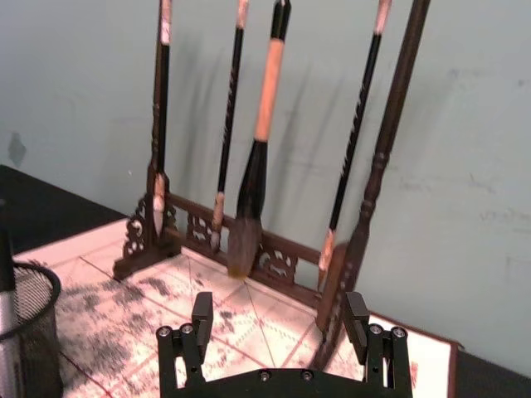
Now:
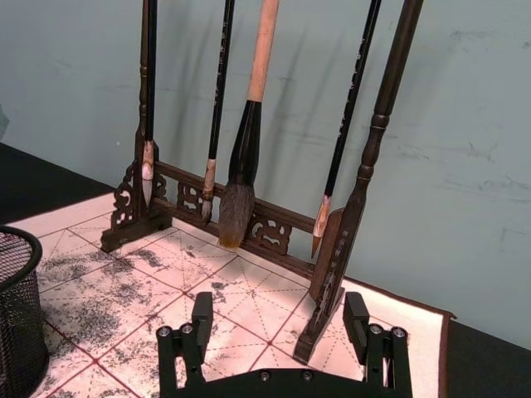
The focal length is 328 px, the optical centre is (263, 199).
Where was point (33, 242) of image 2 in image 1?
[52, 278]
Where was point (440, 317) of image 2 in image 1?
[448, 346]
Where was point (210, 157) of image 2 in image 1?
[219, 190]
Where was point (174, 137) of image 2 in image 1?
[184, 167]
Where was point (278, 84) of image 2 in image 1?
[283, 118]
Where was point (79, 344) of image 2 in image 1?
[92, 376]
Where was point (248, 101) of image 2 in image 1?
[255, 141]
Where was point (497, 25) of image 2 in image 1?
[490, 65]
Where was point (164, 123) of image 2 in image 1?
[174, 153]
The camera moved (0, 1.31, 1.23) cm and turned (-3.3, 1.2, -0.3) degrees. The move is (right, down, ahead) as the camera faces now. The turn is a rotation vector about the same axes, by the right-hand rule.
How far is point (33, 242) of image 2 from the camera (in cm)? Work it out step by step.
In image 1: (52, 278)
Lens distortion: small
Corrected for the turn = (52, 278) rotated by (3.3, -1.2, 0.3) degrees = (44, 258)
Parallax in y = 258 - 242 = 16 px
Pixels from centre = 258 - 199 = 59 px
Depth = (focal length * move down - pixels from centre * move ahead) / parallax = (328 * 1.31 - 59 * 1.23) / 16 = (429.68 - 72.57) / 16 = 357.11 / 16 = 22.3 cm
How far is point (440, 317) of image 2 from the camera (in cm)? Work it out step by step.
In image 1: (448, 346)
Lens distortion: small
Corrected for the turn = (448, 346) rotated by (3.3, -1.2, 0.3) degrees = (434, 323)
Parallax in x = 434 - 440 = -6 px, too small to triangulate
Estimated depth: about 34.8 cm
